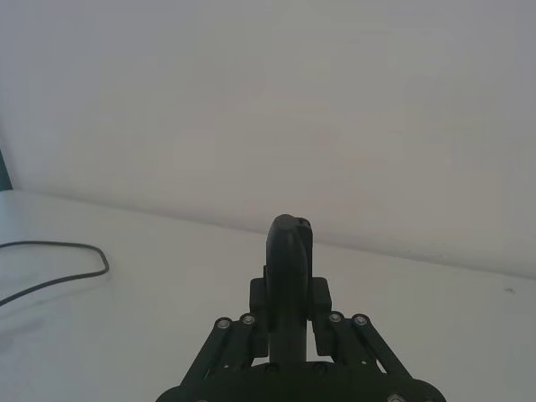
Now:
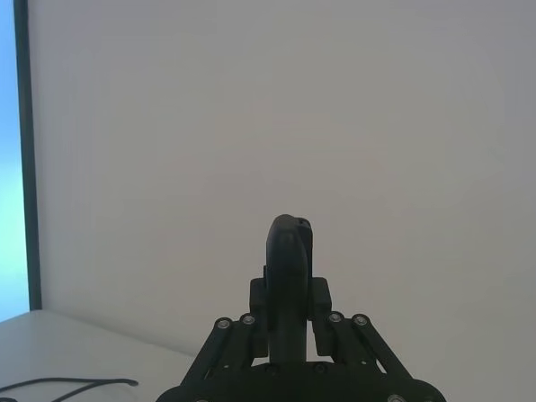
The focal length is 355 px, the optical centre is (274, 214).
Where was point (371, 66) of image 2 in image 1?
out of view
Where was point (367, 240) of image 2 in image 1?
[372, 59]
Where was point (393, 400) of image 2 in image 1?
on the gripper
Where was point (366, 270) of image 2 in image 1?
[371, 97]
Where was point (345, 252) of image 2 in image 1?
[346, 77]
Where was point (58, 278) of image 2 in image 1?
[22, 154]
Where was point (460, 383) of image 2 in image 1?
[471, 217]
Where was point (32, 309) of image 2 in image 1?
[1, 190]
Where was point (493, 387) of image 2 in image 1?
[507, 217]
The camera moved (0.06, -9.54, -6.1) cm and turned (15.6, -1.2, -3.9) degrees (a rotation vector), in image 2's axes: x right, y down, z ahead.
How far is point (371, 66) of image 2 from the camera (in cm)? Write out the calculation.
Same point in image 1: out of view, so can't triangulate
Depth ≈ 47.1 cm
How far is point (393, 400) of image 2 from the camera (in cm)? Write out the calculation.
Same point in image 1: it moves with the camera, so can't triangulate
Depth ≈ 10.1 cm
